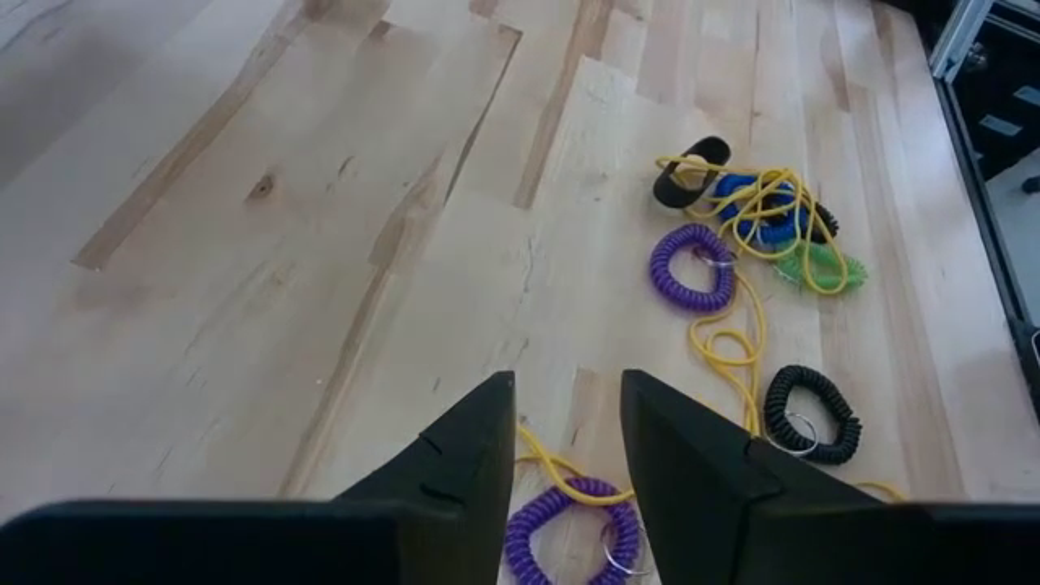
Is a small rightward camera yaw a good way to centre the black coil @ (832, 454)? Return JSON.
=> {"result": "yes"}
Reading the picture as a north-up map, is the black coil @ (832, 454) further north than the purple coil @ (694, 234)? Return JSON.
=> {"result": "no"}
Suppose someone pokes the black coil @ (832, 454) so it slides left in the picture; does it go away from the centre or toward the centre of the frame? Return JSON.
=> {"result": "toward the centre"}
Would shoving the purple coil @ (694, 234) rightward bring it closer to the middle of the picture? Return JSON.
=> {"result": "no"}
